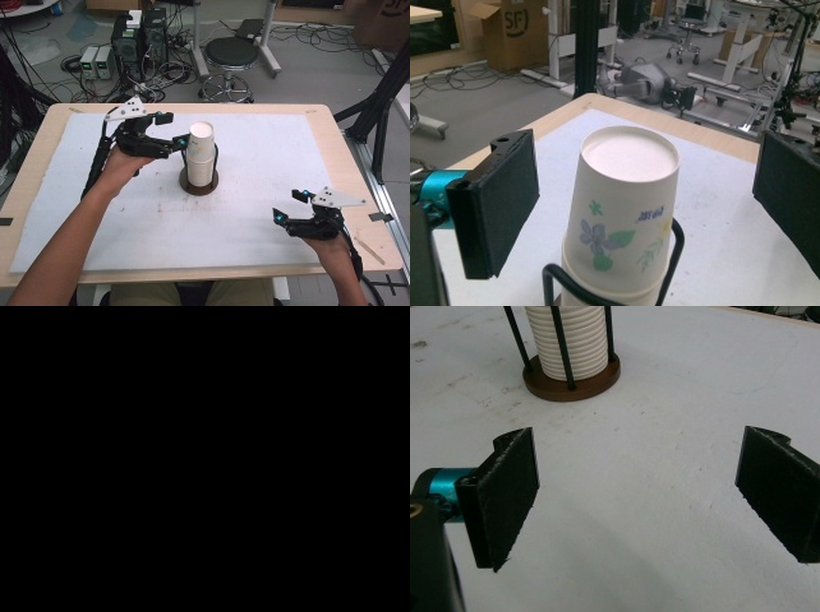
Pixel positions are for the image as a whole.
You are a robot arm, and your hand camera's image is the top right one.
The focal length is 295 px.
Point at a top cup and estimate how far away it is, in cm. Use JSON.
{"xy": [627, 200], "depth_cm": 13.9}
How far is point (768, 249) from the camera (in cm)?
35.9
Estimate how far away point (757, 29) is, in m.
2.929
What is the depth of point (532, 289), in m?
0.289
